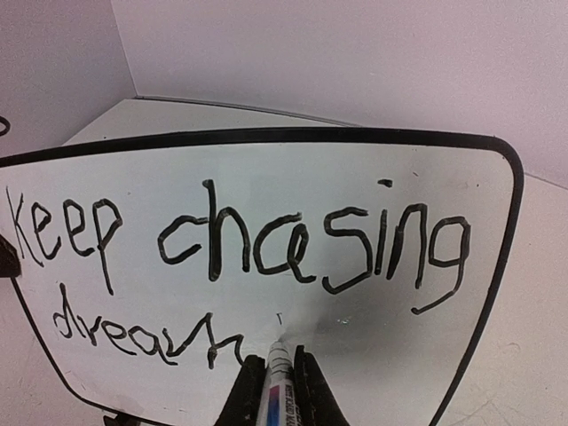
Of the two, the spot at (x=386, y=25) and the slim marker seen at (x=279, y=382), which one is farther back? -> the spot at (x=386, y=25)
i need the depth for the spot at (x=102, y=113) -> 673 mm
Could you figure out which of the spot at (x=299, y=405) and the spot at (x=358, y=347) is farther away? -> the spot at (x=358, y=347)
